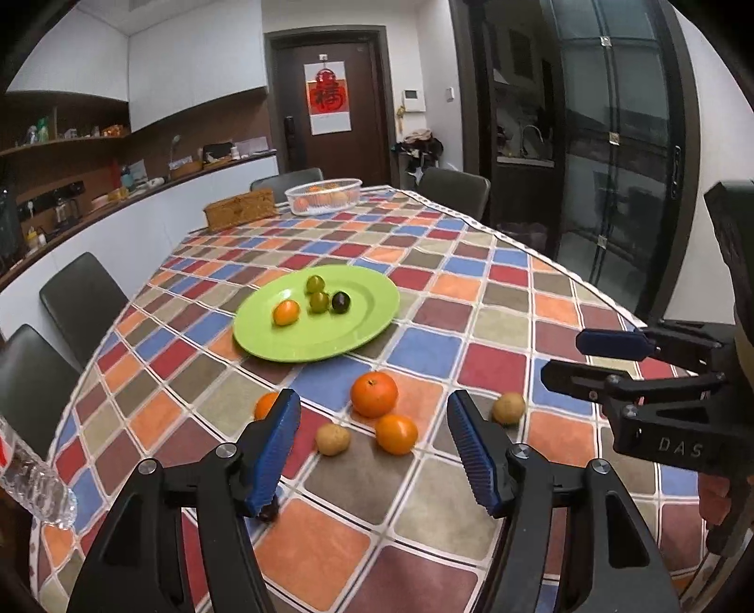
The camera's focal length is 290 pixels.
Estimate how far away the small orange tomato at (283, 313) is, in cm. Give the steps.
Real size: about 3.5 cm
Edge pixels: (273, 319), (299, 306)
Apparent size = sqrt((299 - 273)^2 + (319 - 306)^2) = 29 px
Depth = focal length * real size / apparent size = 290 * 3.5 / 29 = 35.0 cm
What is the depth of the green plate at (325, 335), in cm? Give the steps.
Real size: about 21.3 cm
Edge pixels: (234, 336), (397, 290)
Apparent size = sqrt((397 - 234)^2 + (336 - 290)^2) = 169 px
Depth = focal length * real size / apparent size = 290 * 21.3 / 169 = 36.6 cm
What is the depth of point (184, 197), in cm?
152.3
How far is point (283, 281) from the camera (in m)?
0.432
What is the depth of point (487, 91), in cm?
137.0
